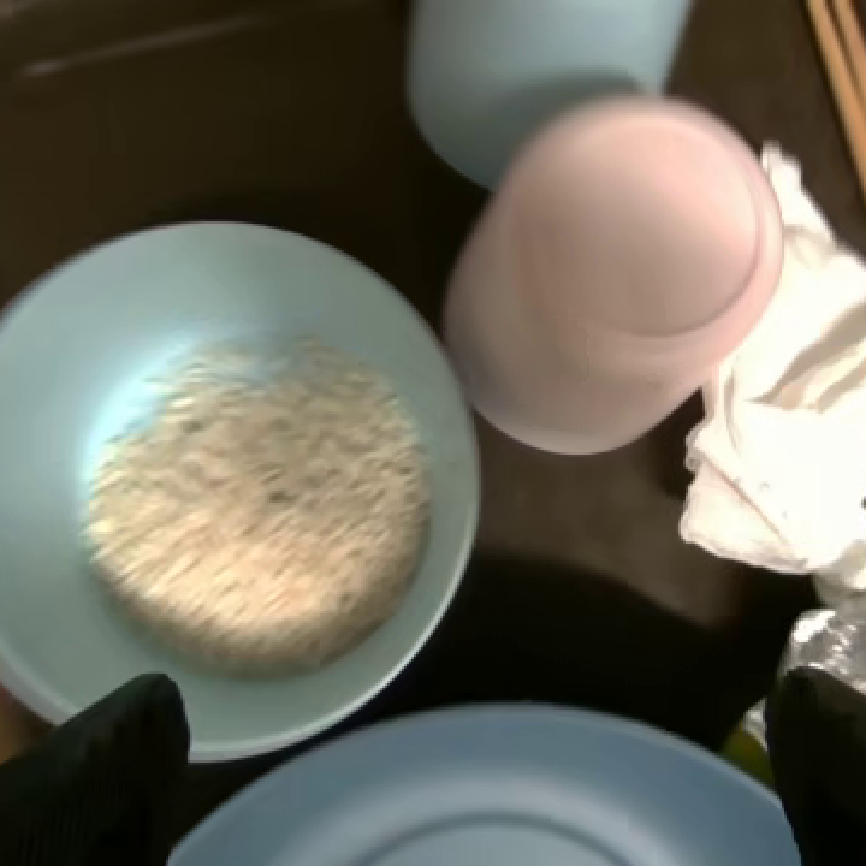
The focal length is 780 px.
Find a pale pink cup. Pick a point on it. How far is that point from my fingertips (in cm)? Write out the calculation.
Where the fingertips would meet: pixel (472, 711), depth: about 9.5 cm
Pale pink cup: pixel (614, 277), depth: about 14.8 cm
Ahead = object depth - fingertip depth = 14.8 - 9.5 = 5.3 cm
Right of the fingertips: about 2.6 cm
Down from the fingertips: about -6.3 cm
Total distance = sqrt(ahead^2 + right^2 + down^2) = sqrt(5.3^2 + 2.6^2 + (-6.3)^2) = 8.6 cm
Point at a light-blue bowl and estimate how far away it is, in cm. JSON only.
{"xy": [181, 287], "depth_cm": 19.4}
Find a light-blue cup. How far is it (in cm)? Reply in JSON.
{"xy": [513, 58], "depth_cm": 17.5}
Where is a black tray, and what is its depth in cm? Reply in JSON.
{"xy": [114, 116], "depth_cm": 22.9}
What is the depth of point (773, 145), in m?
0.238
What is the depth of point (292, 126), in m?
0.232
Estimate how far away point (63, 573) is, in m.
0.198
